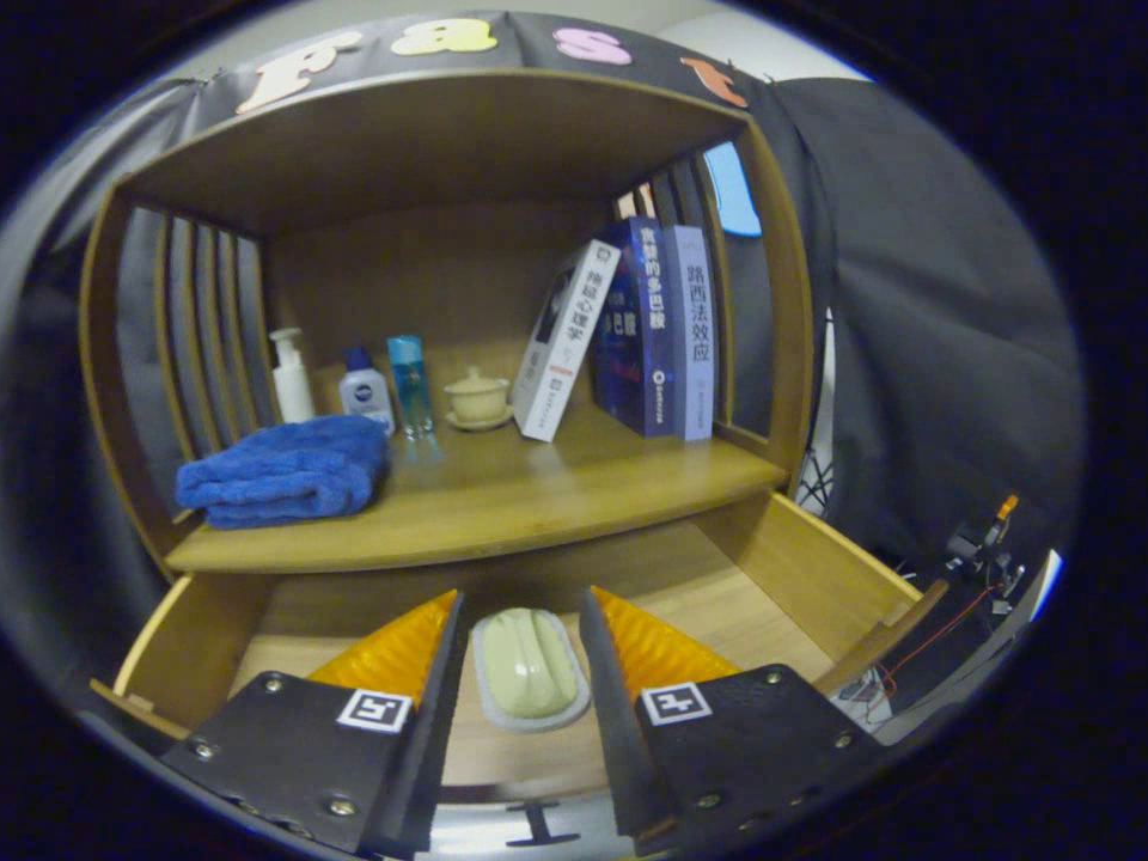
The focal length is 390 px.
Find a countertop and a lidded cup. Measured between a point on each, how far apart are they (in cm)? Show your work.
Countertop: at (514, 502), depth ≈ 29.1 cm
Lidded cup: at (477, 396), depth ≈ 44.5 cm
Offset across the image ≈ 12.4 cm
Depth offset = 44.5 - 29.1 = 15.4 cm
Distance = √(offset across the image² + depth offset²) = √(12.4² + 15.4²) = 19.8 cm
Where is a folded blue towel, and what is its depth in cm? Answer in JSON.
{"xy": [287, 472], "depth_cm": 26.4}
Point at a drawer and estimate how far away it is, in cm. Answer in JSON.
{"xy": [801, 574], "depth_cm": 23.9}
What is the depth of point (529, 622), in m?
0.25
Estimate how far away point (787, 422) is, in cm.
27.8
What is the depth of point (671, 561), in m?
0.34
